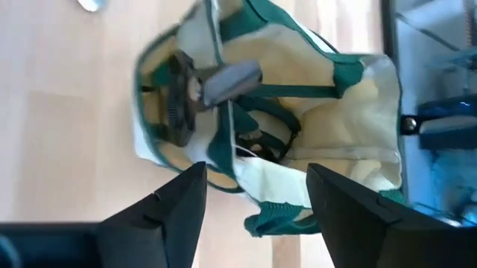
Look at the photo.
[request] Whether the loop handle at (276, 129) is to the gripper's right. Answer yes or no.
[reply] Yes
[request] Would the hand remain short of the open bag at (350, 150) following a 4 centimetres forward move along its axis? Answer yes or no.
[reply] Yes
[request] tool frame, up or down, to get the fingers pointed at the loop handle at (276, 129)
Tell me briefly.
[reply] Move down.
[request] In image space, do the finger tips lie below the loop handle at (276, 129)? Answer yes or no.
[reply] Yes.
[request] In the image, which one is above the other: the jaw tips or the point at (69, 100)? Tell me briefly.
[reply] The point at (69, 100) appears above the jaw tips in the image.
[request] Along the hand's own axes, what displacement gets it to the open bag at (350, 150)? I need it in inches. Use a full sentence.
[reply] Go 3.5 inches to the right, 1.3 inches down and 3.9 inches forward.
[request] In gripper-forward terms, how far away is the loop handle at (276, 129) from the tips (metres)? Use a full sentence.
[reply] The gripper's remaining advance to be level with the loop handle at (276, 129) is 0.166 metres.
